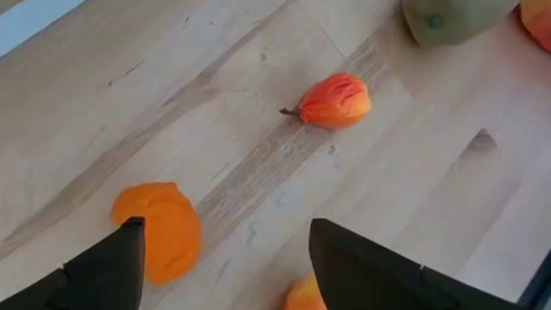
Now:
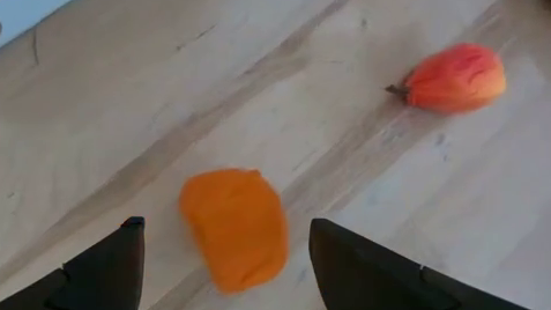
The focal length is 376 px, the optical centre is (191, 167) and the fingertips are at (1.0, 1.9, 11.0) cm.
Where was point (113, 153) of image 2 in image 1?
[56, 174]
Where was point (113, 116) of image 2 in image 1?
[54, 143]
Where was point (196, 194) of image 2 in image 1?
[127, 205]
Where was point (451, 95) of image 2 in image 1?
[330, 115]
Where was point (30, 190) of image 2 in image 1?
out of view
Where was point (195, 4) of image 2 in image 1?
[123, 46]
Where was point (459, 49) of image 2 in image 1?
[335, 78]
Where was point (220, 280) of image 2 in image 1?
[149, 275]
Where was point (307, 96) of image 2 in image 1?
[220, 119]
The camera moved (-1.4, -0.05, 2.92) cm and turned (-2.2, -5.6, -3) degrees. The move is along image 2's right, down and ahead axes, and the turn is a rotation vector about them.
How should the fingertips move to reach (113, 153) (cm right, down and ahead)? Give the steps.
In image 1: (56, 174)
Lens distortion: small
With the camera's turn undone = (56, 174) rotated by (2.2, 5.6, 3) degrees = (96, 154)
Disparity in x = 96 - 113 = -17 px
Pixels from centre = 96 - 191 = -95 px
Depth = (focal length · move right - pixels from centre · move ahead) / disparity = (376 · (-1.4) - (-95) · 2.92) / (-17) = (-526.4 - (-277.4)) / (-17) = -249 / (-17) = 14.6 cm
Right of the camera = (x - centre x) · depth / focal length = (113 - 191) · 14.6 / 376 = -3.0 cm
Down from the camera = (y - centre y) · depth / focal length = (153 - 167) · 14.6 / 376 = -0.5 cm
From the fingertips = (right, down, depth) - fingertips = (-3.0, -0.5, 14.6) - (1.0, 1.9, 11.0) = (-4.0, -2.4, 3.6) cm
Between the fingers? no
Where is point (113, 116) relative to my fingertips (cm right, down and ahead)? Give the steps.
In image 1: (54, 143)
Lens distortion: small
With the camera's turn undone = (54, 143) rotated by (2.2, 5.6, 3) degrees = (96, 123)
Disparity in x = 96 - 113 = -17 px
Pixels from centre = 96 - 191 = -95 px
Depth = (focal length · move right - pixels from centre · move ahead) / disparity = (376 · (-1.4) - (-95) · 2.92) / (-17) = (-526.4 - (-277.4)) / (-17) = -249 / (-17) = 14.6 cm
Right of the camera = (x - centre x) · depth / focal length = (113 - 191) · 14.6 / 376 = -3.0 cm
Down from the camera = (y - centre y) · depth / focal length = (116 - 167) · 14.6 / 376 = -2.0 cm
From the fingertips = (right, down, depth) - fingertips = (-3.0, -2.0, 14.6) - (1.0, 1.9, 11.0) = (-4.0, -3.9, 3.6) cm
Between the fingers? no
